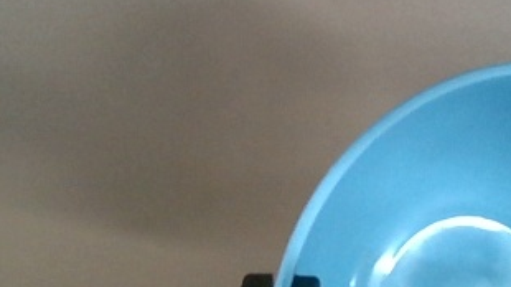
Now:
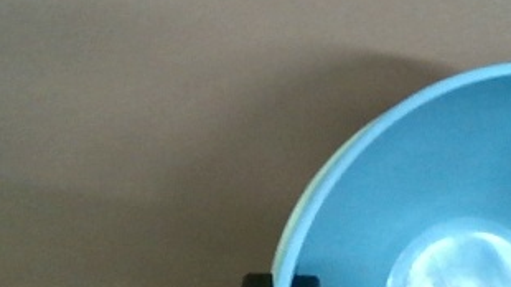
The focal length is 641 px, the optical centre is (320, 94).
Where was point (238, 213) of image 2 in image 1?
out of view
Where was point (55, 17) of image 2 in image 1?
out of view
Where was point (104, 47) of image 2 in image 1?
out of view
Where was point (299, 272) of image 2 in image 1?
on the gripper
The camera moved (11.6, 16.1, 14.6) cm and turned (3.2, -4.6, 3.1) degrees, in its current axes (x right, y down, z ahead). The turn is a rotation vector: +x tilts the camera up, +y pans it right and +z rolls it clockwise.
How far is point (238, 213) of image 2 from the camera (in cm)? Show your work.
Match in image 1: out of view, so can't triangulate
Depth by eye ≈ 22.5 cm
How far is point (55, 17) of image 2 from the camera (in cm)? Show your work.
Match in image 1: out of view, so can't triangulate
Depth by eye ≈ 21.0 cm
